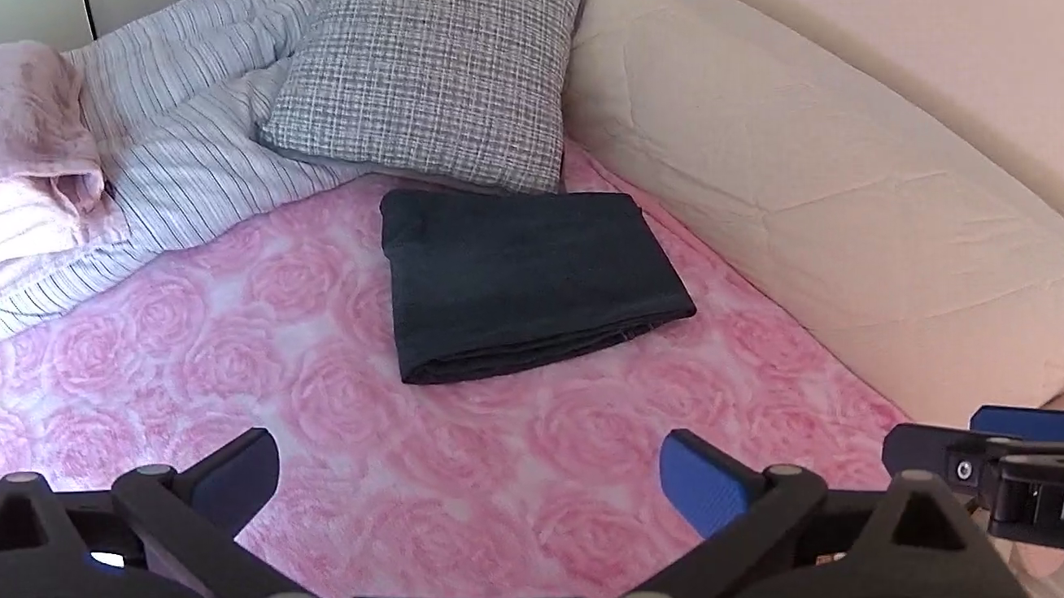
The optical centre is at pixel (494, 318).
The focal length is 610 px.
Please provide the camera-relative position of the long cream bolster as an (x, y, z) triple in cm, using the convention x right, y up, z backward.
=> (39.0, 14.7, -60.3)
